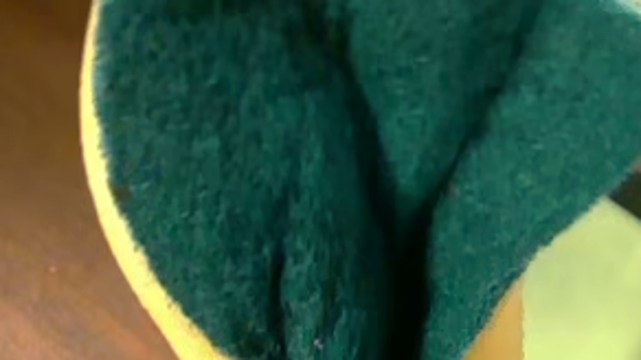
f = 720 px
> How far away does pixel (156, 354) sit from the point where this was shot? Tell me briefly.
Around 0.463 meters.
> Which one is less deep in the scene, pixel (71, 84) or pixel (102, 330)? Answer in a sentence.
Pretty sure it's pixel (102, 330).
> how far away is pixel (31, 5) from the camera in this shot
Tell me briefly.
About 0.585 meters from the camera.
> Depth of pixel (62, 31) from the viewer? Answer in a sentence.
The camera is 0.577 meters from pixel (62, 31).
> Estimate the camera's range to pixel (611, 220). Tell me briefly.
Somewhere near 0.536 meters.
